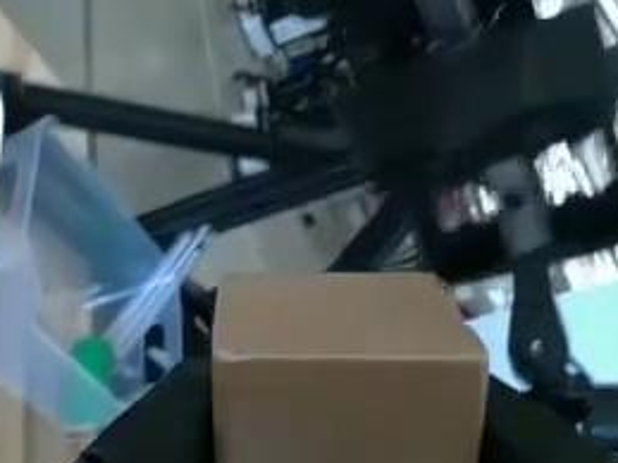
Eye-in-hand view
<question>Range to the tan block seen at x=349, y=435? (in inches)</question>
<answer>3.3</answer>
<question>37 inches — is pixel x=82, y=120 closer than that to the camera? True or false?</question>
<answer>true</answer>
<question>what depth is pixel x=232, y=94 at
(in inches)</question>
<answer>142.6</answer>
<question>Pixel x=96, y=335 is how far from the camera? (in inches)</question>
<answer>24.1</answer>
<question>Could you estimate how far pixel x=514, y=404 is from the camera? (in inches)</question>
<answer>3.6</answer>
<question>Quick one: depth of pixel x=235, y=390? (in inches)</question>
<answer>3.3</answer>
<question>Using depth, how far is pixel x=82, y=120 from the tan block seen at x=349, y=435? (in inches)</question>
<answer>18.7</answer>
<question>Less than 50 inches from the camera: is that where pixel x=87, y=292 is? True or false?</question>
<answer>true</answer>
